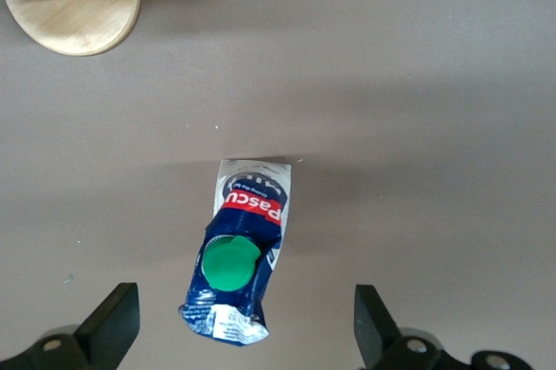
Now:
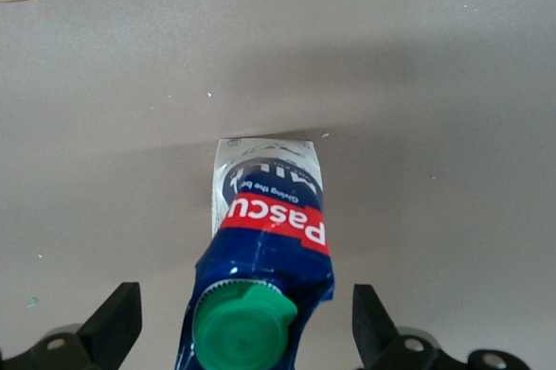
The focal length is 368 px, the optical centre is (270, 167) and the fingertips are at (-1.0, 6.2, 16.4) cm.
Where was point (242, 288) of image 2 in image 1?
[231, 238]
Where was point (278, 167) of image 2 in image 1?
[257, 178]
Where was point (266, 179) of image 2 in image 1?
[249, 183]
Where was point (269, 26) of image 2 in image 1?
[265, 78]
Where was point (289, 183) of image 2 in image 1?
[263, 186]
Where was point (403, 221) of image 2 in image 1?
[357, 229]
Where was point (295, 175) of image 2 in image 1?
[268, 183]
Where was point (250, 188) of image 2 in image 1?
[239, 187]
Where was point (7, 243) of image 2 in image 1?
[54, 230]
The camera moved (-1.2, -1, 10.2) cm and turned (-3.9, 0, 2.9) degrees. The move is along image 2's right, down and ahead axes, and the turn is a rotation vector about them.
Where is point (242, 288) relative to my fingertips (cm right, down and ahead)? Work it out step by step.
Same point in image 1: (231, 238)
Lens distortion: small
With the camera's turn undone = (231, 238) rotated by (3.9, 0, -2.9) degrees = (234, 214)
Disparity in y = 214 - 288 = -74 px
Pixels from centre = 214 - 167 = 47 px
Depth = (focal length * move down - pixels from centre * move ahead) / disparity = (368 * (-1) - 47 * 10.2) / (-74) = (-368 - 479.4) / (-74) = -847.4 / (-74) = 11.5 cm
Right of the camera = (x - centre x) * depth / focal length = (242 - 270) * 11.5 / 368 = -0.9 cm
Down from the camera = (y - centre y) * depth / focal length = (288 - 167) * 11.5 / 368 = 3.8 cm
Offset = (right, down, depth) - fingertips = (-0.9, 3.8, 11.5) - (-1.0, 6.2, 16.4) = (0.1, -2.4, -4.9) cm
Between the fingers? no
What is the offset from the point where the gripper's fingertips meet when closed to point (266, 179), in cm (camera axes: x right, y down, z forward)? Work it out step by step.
Same point in image 1: (249, 183)
Lens distortion: small, but there's too little parallax to triangulate reliably
Depth ~ 15.5 cm
Right of the camera = (x - centre x) * depth / focal length = (266 - 270) * 15.5 / 368 = -0.2 cm
Down from the camera = (y - centre y) * depth / focal length = (179 - 167) * 15.5 / 368 = 0.5 cm
Offset = (right, down, depth) - fingertips = (-0.2, 0.5, 15.5) - (-1.0, 6.2, 16.4) = (0.8, -5.7, -0.9) cm
Between the fingers? no
